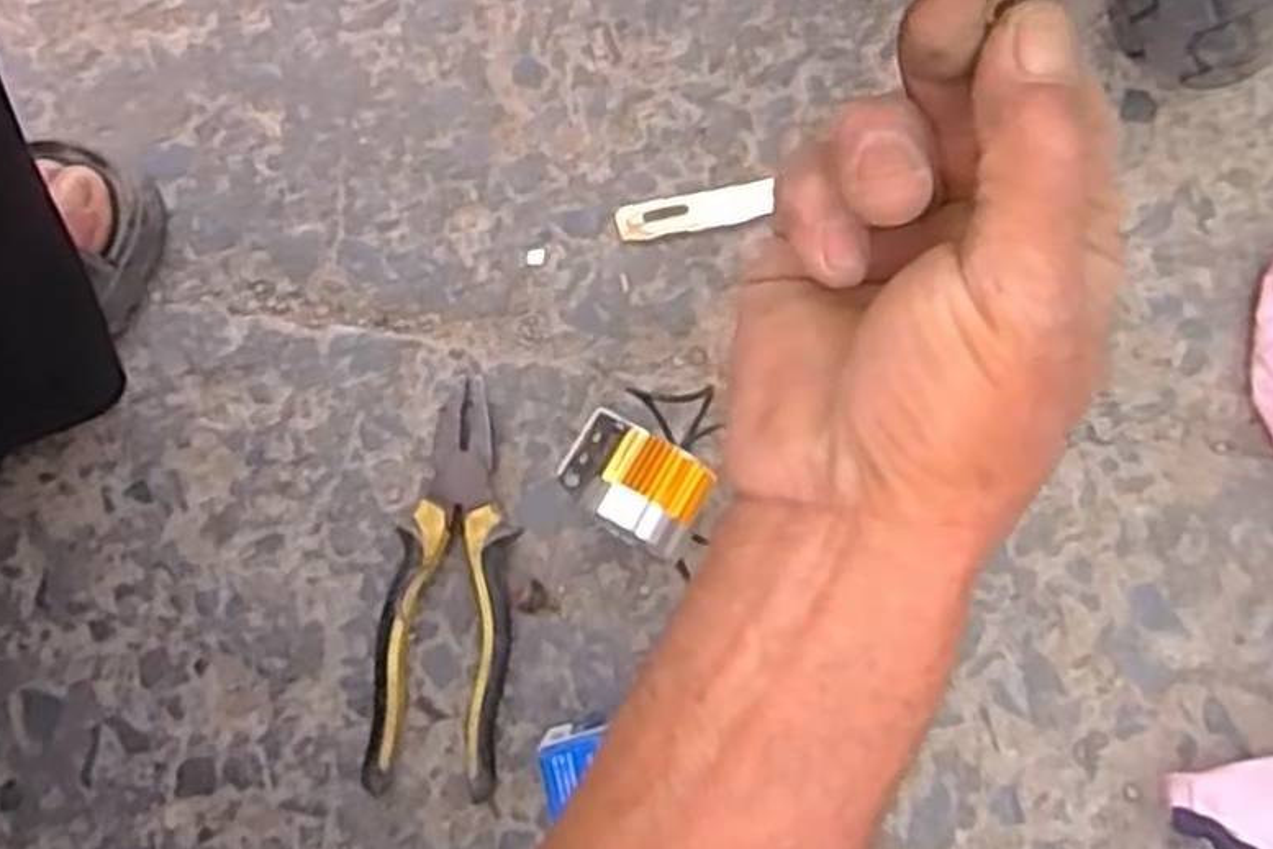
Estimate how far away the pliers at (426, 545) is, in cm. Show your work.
Edges: (473, 374), (371, 793)
True span parallel to the image plane ≈ 20.4 cm
Apparent span = √((473 − 371)² + (793 − 374)²) = 431 px
Focal length ≈ 1200 px
Depth = focal length × true span ÷ apparent span = 1200 × 20.4 ÷ 431 = 56.8 cm
